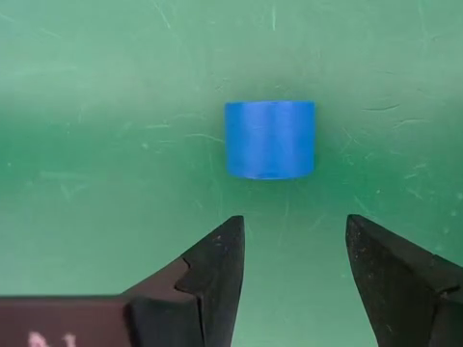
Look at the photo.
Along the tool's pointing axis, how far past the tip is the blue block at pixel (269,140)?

11 millimetres

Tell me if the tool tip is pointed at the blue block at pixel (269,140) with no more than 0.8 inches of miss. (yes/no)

No

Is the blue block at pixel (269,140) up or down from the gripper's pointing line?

Up

